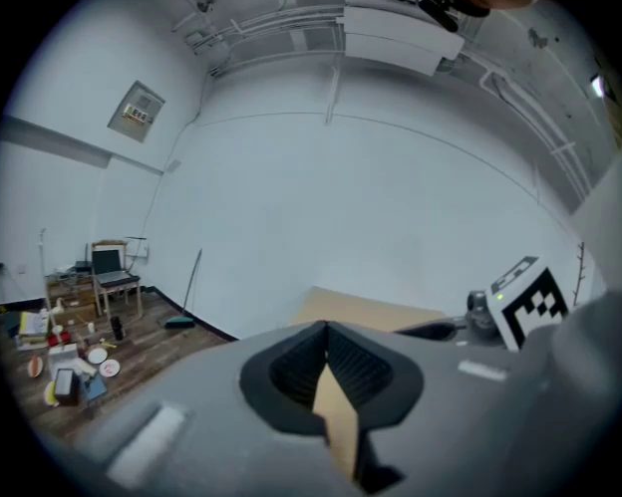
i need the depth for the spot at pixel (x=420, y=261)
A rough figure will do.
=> Estimated at 0.86 metres.
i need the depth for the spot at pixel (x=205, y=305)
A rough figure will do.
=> Estimated at 1.12 metres.
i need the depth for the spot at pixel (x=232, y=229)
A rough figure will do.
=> Estimated at 1.07 metres.
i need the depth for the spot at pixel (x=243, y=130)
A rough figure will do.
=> Estimated at 1.07 metres.
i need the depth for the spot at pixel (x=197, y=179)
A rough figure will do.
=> Estimated at 1.14 metres.
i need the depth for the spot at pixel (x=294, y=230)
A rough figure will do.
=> Estimated at 0.99 metres.
